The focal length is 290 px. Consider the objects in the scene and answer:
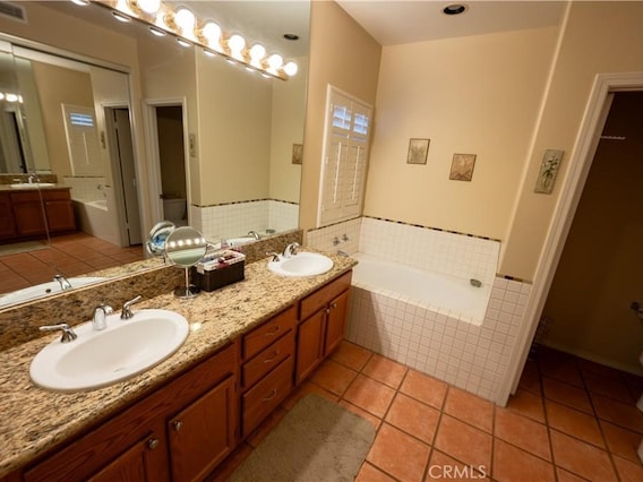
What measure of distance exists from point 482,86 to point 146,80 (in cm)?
243

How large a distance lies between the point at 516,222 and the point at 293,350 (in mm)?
1514

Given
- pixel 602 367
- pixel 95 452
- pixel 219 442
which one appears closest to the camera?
pixel 95 452

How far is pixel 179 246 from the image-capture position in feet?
4.63

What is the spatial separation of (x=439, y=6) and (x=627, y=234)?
220cm

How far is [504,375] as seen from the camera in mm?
1961

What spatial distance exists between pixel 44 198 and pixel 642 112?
140 inches

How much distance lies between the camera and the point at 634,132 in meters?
2.14

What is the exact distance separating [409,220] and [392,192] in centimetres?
32

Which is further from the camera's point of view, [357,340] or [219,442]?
[357,340]

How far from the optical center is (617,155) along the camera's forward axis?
2207mm

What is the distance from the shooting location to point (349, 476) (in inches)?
57.6

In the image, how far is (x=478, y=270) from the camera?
268cm

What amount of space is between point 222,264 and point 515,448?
1.99m

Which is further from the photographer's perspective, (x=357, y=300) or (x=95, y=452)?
(x=357, y=300)

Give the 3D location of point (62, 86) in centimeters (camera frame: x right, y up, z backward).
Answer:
(-98, 58, -110)

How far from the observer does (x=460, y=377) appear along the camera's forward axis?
2125 mm

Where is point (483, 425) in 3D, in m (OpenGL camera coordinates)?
(1.02, -1.16, -1.84)

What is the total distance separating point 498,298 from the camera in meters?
1.87

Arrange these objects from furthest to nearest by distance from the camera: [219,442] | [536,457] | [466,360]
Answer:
[466,360] → [536,457] → [219,442]

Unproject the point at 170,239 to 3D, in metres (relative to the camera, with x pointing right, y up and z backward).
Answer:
(-0.72, 0.01, -1.39)

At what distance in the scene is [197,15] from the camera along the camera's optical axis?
56.9 inches

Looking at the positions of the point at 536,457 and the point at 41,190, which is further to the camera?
the point at 536,457
